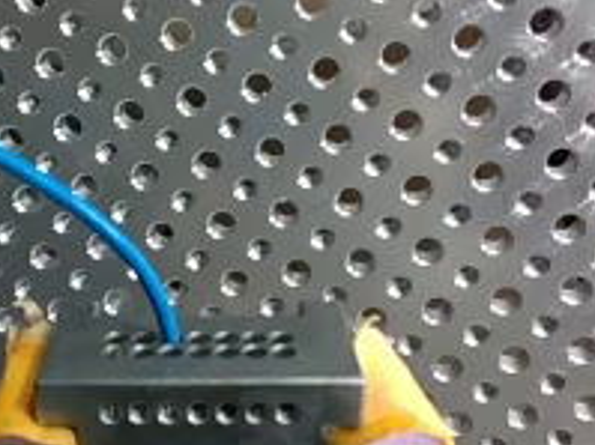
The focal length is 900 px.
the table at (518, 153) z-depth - 10.7 in
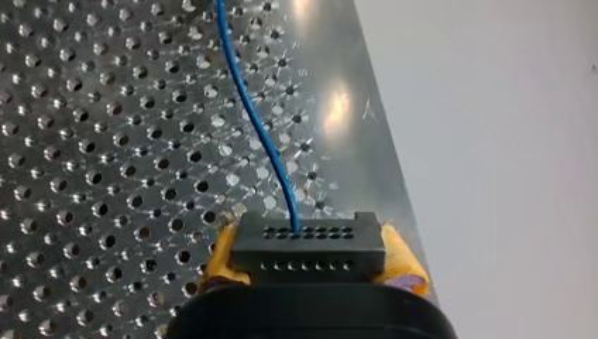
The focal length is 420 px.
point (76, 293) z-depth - 9.7 in
